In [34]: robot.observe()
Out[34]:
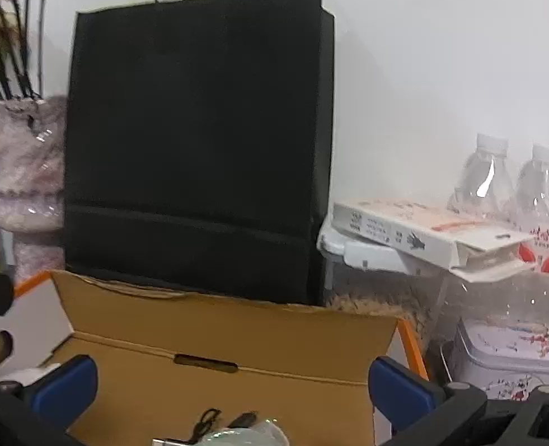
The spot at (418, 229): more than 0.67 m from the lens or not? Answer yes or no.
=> No.
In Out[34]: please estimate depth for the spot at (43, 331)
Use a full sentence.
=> The estimated depth of the spot at (43, 331) from the camera is 0.323 m.
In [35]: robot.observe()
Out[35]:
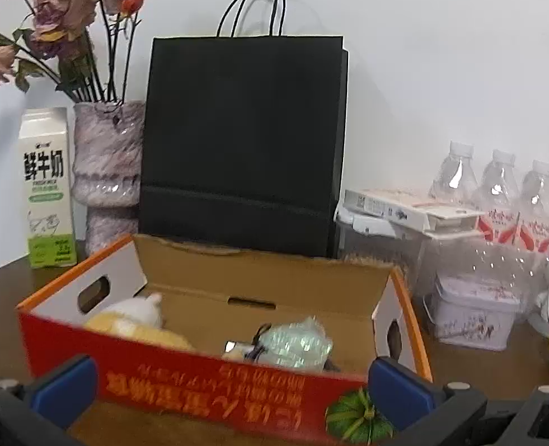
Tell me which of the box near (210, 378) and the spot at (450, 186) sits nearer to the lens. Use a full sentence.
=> Between the spot at (450, 186) and the box near (210, 378), the nearer to the camera turns out to be the box near (210, 378).
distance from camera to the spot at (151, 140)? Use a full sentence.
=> Along the camera's viewing axis, the spot at (151, 140) is 0.512 m out.
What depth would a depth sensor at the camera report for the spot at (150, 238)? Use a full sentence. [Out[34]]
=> Looking through the camera, the spot at (150, 238) is about 0.362 m away.
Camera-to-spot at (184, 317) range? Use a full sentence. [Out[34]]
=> The z-distance from the camera to the spot at (184, 317) is 0.339 m.
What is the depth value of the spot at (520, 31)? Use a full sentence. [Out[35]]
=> The photo places the spot at (520, 31) at a depth of 0.457 m.
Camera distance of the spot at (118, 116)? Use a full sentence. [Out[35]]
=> In camera coordinates, the spot at (118, 116) has a depth of 0.501 m.
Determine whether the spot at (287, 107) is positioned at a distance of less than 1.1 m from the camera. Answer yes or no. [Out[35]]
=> Yes.
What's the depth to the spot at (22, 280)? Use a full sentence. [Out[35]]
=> Relative to the camera, the spot at (22, 280) sits at a depth of 0.491 m.
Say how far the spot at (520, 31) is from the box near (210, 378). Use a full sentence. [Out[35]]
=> distance from the spot at (520, 31) to the box near (210, 378) is roughly 0.571 m
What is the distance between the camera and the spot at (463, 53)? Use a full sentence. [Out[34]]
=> The spot at (463, 53) appears at a camera distance of 0.362 m.
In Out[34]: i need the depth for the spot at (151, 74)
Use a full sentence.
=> The photo places the spot at (151, 74) at a depth of 0.334 m.
